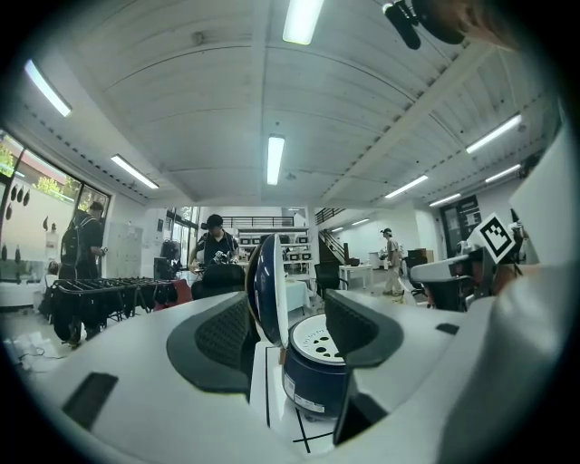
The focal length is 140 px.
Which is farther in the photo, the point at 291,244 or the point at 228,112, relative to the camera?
the point at 291,244

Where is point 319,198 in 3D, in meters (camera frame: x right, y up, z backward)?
(0.944, 0.908, -4.082)

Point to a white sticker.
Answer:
[290, 384]

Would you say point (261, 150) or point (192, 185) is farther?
point (192, 185)

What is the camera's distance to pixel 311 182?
124.65 inches

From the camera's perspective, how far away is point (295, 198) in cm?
395.5

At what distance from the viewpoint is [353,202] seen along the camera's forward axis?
168.78 inches

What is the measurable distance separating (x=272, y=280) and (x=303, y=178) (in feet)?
10.02

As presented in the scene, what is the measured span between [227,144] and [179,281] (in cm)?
212.4

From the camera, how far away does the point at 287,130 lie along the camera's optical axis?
1.68 metres

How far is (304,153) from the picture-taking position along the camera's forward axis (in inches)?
85.58

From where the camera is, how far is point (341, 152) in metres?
2.14

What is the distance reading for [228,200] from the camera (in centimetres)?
356.0

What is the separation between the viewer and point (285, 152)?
212.7 cm

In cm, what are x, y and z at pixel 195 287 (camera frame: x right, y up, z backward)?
(-71.1, -46.0, -87.5)

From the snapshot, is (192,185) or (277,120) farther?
(192,185)

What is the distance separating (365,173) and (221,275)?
10.649 ft

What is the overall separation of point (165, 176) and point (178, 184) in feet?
1.49
